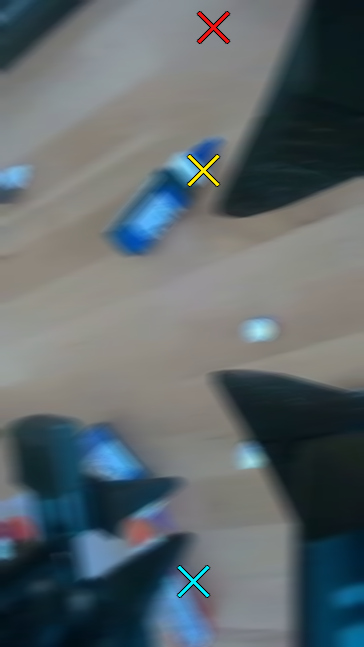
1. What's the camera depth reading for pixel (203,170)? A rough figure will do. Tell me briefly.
Relative to the camera, pixel (203,170) sits at a depth of 0.29m.
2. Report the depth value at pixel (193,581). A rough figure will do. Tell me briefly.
Pixel (193,581) lies at roughly 0.32m from the camera.
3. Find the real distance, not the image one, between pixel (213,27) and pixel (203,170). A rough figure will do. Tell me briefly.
Going straight from pixel (213,27) to pixel (203,170) covers 0.12m.
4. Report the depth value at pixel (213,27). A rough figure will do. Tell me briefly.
Seen from the camera, pixel (213,27) lies at a depth of 0.28m.
